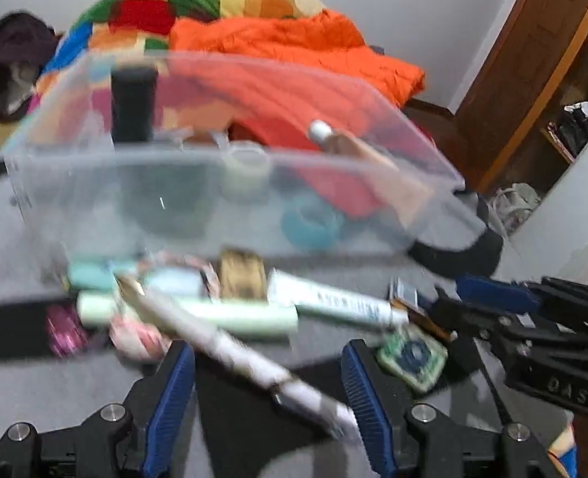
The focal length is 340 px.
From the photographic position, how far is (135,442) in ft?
0.203

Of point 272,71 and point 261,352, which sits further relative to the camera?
point 272,71

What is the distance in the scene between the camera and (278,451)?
0.125m

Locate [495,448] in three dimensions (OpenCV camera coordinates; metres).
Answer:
(0.052, 0.051, 0.061)

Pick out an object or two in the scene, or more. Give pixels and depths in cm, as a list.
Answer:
- long patterned pen (237, 350): 13.4 cm
- tape roll (246, 161): 14.6 cm

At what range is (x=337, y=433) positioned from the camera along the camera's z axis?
0.441 feet

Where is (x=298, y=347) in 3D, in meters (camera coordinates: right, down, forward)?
(0.003, 0.055, 0.167)

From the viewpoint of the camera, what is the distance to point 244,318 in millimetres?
152

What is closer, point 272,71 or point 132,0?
point 272,71

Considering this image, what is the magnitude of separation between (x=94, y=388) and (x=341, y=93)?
11.96 inches

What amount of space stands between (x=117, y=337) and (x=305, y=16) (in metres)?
0.940

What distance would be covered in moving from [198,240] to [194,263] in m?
0.013

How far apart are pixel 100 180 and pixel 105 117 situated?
0.162 meters

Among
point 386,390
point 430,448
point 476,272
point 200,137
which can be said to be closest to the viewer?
point 430,448

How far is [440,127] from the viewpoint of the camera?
2186mm

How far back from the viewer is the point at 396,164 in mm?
265

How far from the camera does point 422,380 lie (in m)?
0.160

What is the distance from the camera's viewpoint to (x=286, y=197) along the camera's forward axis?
17.2 centimetres
